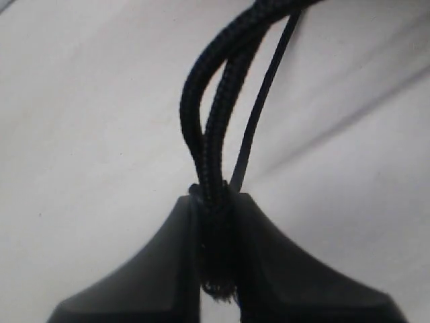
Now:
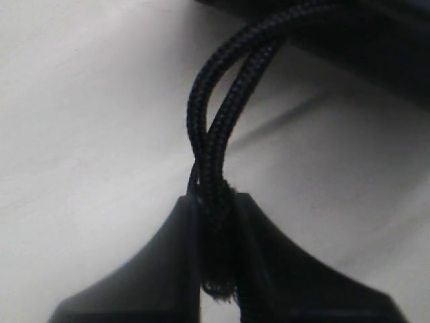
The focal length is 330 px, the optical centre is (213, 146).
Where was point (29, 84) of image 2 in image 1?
[139, 58]
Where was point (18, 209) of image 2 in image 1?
[142, 167]
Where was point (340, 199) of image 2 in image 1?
out of view
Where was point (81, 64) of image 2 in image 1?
[179, 32]
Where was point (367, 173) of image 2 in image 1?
out of view
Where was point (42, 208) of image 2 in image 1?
[161, 165]
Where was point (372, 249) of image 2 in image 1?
out of view
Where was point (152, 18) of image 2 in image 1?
out of view
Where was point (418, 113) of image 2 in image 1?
out of view
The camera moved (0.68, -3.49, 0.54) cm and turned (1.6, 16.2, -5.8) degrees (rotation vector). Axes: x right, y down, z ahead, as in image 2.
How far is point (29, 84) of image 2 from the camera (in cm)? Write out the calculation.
In image 1: (139, 58)
Lens distortion: small
With the camera's turn undone = (139, 58) rotated by (-1.6, -16.2, 5.8) degrees = (43, 46)
Shift in y = 46 - 84 = -38 px
Pixels from centre = 46 - 146 = -100 px
Depth = (focal length * move down - pixels from centre * move ahead) / shift = (330 * (-3.49) - (-100) * 0.54) / (-38) = (-1151.7 - (-54)) / (-38) = -1097.7 / (-38) = 28.9 cm
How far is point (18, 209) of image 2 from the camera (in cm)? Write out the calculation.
In image 1: (142, 167)
Lens distortion: small
With the camera's turn undone = (142, 167) rotated by (-1.6, -16.2, 5.8) degrees = (32, 166)
Shift in y = 166 - 209 = -43 px
Pixels from centre = 166 - 146 = 20 px
Depth = (focal length * move down - pixels from centre * move ahead) / shift = (330 * (-3.49) - 20 * 0.54) / (-43) = (-1151.7 - 10.8) / (-43) = -1162.5 / (-43) = 27.0 cm
